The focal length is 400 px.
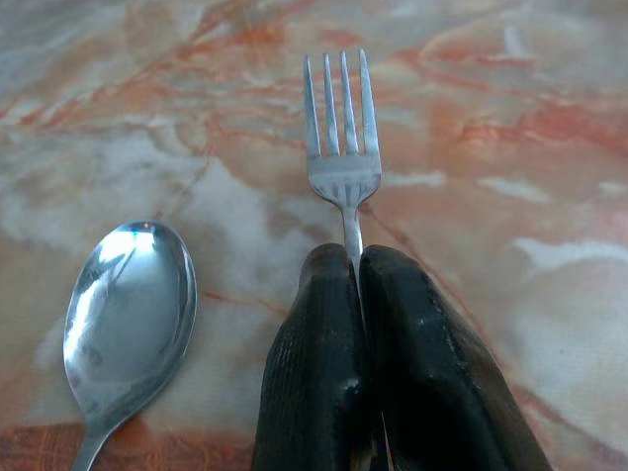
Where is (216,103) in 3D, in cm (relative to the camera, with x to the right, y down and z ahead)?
(-5.1, -6.9, 20.5)

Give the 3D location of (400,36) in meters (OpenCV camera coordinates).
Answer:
(0.049, -0.113, 0.221)

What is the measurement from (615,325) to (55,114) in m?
0.271

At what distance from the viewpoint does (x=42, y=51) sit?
27.5 cm

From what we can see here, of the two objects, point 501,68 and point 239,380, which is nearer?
point 239,380

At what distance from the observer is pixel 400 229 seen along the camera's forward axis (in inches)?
5.47

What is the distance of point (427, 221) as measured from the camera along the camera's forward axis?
0.140 m

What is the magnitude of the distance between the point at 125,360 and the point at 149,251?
35mm

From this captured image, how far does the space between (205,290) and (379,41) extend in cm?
17.2

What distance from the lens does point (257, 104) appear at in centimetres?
20.0

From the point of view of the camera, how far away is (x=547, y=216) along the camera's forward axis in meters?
0.134

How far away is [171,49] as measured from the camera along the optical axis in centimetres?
24.9

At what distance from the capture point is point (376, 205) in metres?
0.147

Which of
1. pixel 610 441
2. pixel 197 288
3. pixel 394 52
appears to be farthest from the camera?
pixel 394 52

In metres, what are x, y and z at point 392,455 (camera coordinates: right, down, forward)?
(0.015, 0.042, 0.075)

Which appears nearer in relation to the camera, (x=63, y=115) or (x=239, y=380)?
(x=239, y=380)

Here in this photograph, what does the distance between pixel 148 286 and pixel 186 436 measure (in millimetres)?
46

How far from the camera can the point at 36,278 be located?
5.85 inches

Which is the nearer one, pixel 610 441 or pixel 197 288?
pixel 610 441

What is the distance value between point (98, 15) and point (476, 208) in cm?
32.1

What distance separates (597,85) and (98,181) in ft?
0.748

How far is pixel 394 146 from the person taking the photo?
0.543 feet

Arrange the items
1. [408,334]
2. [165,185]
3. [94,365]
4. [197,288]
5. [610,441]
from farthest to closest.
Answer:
1. [165,185]
2. [197,288]
3. [94,365]
4. [610,441]
5. [408,334]
